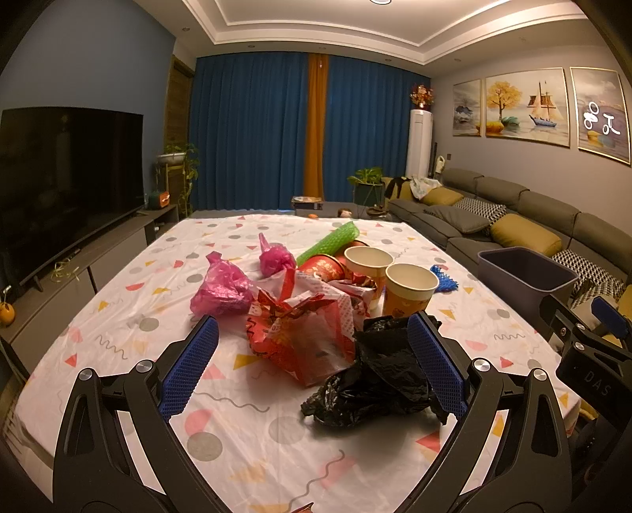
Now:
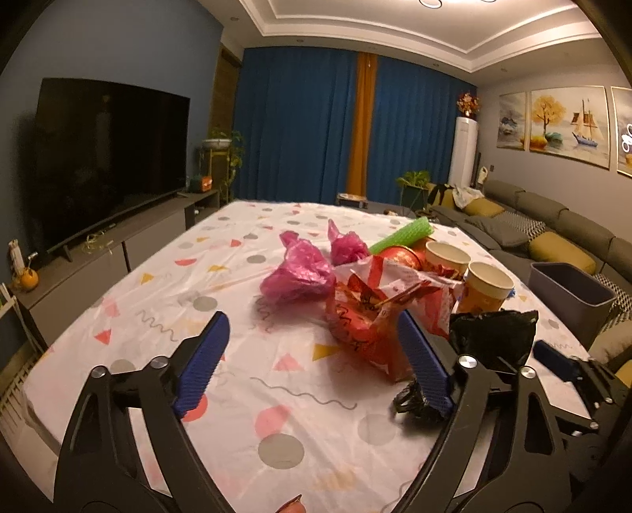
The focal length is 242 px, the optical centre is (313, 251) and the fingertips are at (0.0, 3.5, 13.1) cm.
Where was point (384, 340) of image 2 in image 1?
[289, 350]
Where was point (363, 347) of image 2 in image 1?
[267, 357]
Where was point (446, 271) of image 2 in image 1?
[358, 278]
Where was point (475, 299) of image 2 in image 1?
[395, 302]
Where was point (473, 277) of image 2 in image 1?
[389, 281]
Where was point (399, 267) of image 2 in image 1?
[308, 279]
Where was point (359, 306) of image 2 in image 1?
[269, 319]
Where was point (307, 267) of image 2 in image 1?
[225, 286]
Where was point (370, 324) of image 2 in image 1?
[264, 338]
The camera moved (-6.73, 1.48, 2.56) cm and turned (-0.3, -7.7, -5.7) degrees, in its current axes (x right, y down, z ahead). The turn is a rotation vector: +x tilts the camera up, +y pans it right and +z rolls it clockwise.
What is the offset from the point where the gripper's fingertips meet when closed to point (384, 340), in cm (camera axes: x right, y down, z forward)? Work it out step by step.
Match in image 1: (289, 350)
Lens distortion: too large to triangulate
Depth: about 19.7 cm
Right of the camera: about 6.3 cm
Down from the camera: about 7.9 cm
Offset = (right, down, depth) - fingertips = (6.3, 7.9, 19.7) - (0.0, 3.5, 13.1) = (6.3, 4.4, 6.6) cm
Between the fingers? no
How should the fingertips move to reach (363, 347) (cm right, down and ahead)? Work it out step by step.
Match in image 1: (267, 357)
Lens distortion: too large to triangulate
Depth: about 20.6 cm
Right of the camera: about 4.6 cm
Down from the camera: about 8.9 cm
Offset = (right, down, depth) - fingertips = (4.6, 8.9, 20.6) - (0.0, 3.5, 13.1) = (4.6, 5.4, 7.5) cm
Between the fingers? no
